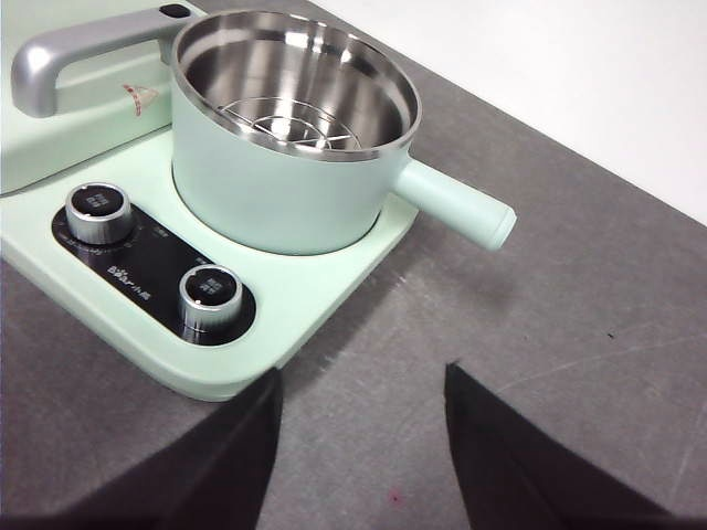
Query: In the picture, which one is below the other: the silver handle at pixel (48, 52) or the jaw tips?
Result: The jaw tips.
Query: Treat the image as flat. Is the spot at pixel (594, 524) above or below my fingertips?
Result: Below.
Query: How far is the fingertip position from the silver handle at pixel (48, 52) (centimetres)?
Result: About 28.0cm.
